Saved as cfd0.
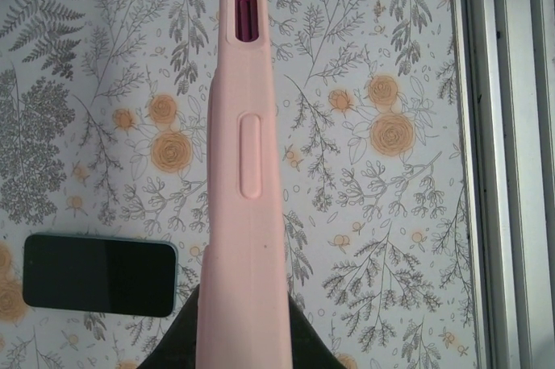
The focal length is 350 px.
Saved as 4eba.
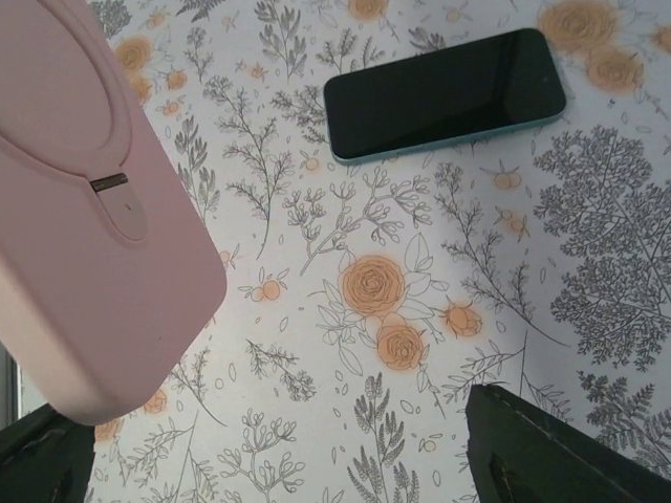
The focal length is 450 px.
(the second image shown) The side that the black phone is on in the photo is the right.
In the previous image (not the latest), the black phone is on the left.
